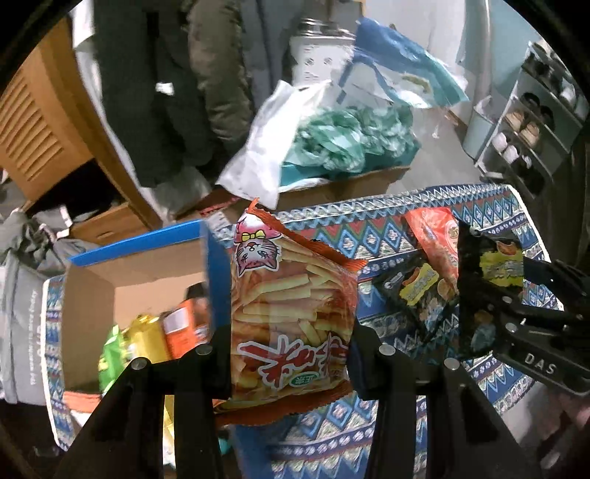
Prompt: Quick one: depth of pixel (372, 115)?
1. 205.5 cm
2. 115.5 cm
3. 36.5 cm
4. 64.9 cm
Response: 3

Prompt: What is the true 3D distance from pixel (113, 199) to pixel (172, 159)?
1. 56.7 cm
2. 36.7 cm
Response: 1

Prompt: What is the true 3D distance from pixel (372, 115) to pixel (449, 122)?
1. 282.9 cm
2. 138.3 cm
3. 578.7 cm
Response: 2

Prompt: Work out how far pixel (449, 122) is from the camera's viewpoint.
1. 57.8 cm
2. 113.9 cm
3. 224.3 cm
Response: 2

Prompt: Pixel (319, 139) or pixel (113, 199), which one's closer?
1. pixel (113, 199)
2. pixel (319, 139)
Response: 2

Prompt: How far is pixel (319, 139) away from pixel (438, 309)?
1. 155.1 cm
2. 32.7 cm
3. 337.9 cm
4. 71.2 cm
Response: 2

Prompt: Judge whether pixel (115, 287) lies more than 20 cm away from the camera.
1. No
2. Yes
Response: 2

